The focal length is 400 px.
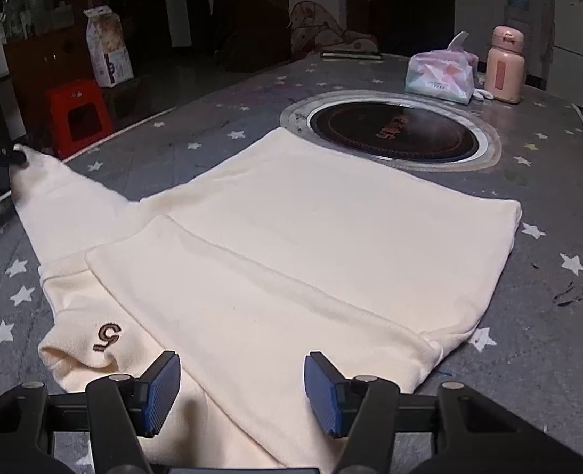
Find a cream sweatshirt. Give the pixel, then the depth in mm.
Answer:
(295, 247), 285 mm

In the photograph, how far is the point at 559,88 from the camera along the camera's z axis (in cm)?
323.9

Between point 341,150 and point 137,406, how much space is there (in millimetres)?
405

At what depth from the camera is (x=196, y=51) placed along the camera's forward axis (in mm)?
4424

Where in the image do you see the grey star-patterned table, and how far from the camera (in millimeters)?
[561,322], 231 millimeters

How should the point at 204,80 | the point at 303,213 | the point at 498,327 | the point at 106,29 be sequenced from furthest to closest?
the point at 204,80 → the point at 106,29 → the point at 303,213 → the point at 498,327

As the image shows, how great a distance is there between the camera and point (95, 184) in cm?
36.7

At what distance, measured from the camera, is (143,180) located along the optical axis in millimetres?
399

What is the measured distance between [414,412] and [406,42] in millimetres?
4974

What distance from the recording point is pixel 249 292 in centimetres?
23.6

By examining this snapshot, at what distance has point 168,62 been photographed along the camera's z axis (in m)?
4.264

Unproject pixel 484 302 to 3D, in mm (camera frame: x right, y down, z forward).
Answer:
(128, 41, 237)

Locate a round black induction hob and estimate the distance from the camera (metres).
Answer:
[396,133], 0.509 metres

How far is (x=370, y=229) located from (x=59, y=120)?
193.3 centimetres

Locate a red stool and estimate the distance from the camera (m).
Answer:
[79,114], 1.795 m

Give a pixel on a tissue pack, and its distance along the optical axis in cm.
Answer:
(442, 79), 62.7 cm

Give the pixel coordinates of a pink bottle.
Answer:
(505,66)

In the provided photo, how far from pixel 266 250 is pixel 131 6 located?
16.085 feet

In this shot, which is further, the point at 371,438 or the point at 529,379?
the point at 529,379

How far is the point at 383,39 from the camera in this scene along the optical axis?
415.9 cm

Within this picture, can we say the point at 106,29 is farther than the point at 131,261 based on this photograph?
Yes

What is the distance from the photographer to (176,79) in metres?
3.633

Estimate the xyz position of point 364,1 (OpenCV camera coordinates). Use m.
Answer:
(0.887, -2.621, 3.813)
